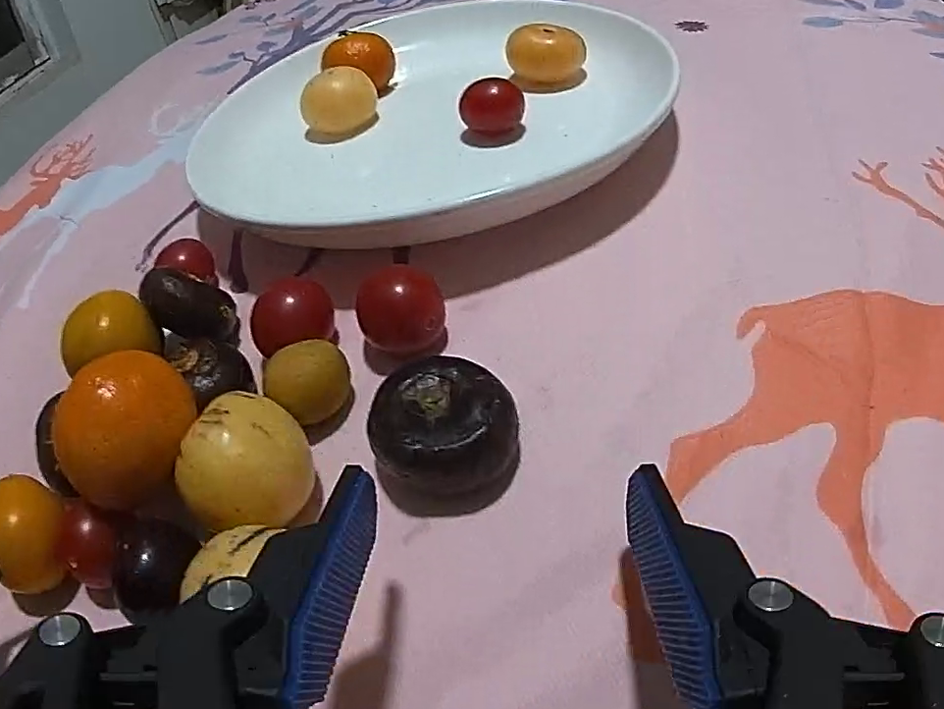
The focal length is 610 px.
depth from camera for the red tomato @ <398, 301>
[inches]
7.5 inches.

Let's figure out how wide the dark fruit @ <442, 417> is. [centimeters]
4.1 centimeters.

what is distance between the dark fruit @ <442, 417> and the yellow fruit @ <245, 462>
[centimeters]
5.3 centimeters.

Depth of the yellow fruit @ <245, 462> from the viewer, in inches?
5.6 inches.

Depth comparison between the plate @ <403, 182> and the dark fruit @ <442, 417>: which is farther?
The plate.

